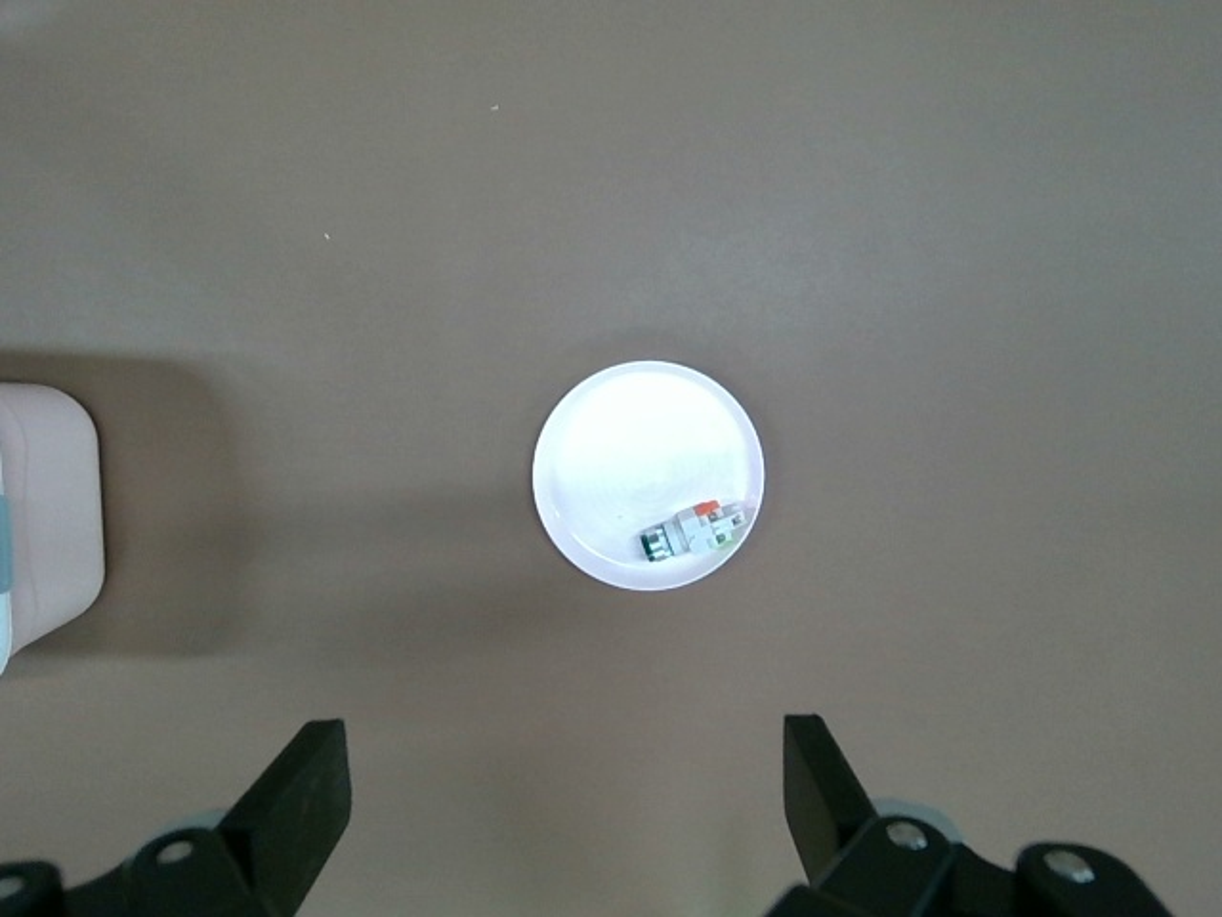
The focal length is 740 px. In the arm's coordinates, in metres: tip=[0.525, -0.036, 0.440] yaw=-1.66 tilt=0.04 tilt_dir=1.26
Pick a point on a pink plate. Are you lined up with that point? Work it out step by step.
Pink plate: at (621, 459)
Going straight down, the gripper lands at: (617, 476)
Gap right in the image ~ 0.003 m
Gap up in the image ~ 0.014 m
Image right, in the arm's axes = (cos(yaw), sin(yaw)) = (cos(-1.66), sin(-1.66)) = (-0.089, -0.996)
Image up, in the arm's axes = (-sin(yaw), cos(yaw)) = (0.996, -0.089)
Move = gap right * image right + gap up * image up = 0.003 * (-0.089, -0.996) + 0.014 * (0.996, -0.089) = (0.014, -0.004) m
Target = tip + move = (0.525, -0.036) + (0.014, -0.004) = (0.539, -0.040) m
Length of the move = sqrt(0.014**2 + (-0.004)**2) = 0.015 m
Lined up (within 0.02 m)? 0.015 < 0.02, so yes
